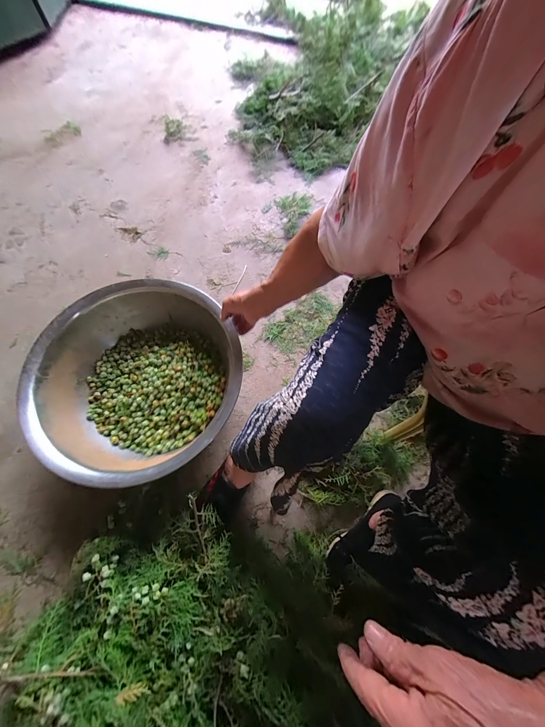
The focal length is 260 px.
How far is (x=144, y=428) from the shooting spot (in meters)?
0.63

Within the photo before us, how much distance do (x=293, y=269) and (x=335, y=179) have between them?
2.850 ft

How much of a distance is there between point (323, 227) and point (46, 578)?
82.5cm

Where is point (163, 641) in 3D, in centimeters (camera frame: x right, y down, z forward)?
(-18.9, 48.1, 45.5)

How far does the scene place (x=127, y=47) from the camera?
126.6cm

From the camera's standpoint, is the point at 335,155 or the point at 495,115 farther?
the point at 335,155

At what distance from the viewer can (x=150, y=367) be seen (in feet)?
2.13

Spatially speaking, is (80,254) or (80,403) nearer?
(80,403)

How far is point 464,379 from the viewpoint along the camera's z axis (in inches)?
10.68

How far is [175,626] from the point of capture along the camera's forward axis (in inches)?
18.10

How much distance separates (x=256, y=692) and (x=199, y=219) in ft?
3.80

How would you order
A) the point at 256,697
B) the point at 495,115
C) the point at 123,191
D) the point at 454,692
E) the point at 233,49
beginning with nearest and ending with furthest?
the point at 495,115, the point at 454,692, the point at 256,697, the point at 123,191, the point at 233,49

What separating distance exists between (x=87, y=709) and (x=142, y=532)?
23.0 cm

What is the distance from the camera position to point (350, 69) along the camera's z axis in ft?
3.64

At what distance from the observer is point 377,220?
0.24 metres

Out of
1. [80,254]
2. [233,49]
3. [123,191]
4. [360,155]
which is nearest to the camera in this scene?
[360,155]

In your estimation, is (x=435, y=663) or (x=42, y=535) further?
(x=42, y=535)

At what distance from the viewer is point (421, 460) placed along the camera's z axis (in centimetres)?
65.1

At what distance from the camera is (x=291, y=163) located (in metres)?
1.04

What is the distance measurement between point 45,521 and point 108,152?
1.25 m

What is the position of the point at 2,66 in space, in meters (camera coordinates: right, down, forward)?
(-1.169, -1.285, 1.140)

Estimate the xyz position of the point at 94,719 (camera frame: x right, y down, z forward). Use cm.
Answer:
(-26.8, 53.6, 39.7)

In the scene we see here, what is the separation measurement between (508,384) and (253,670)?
1.868 ft
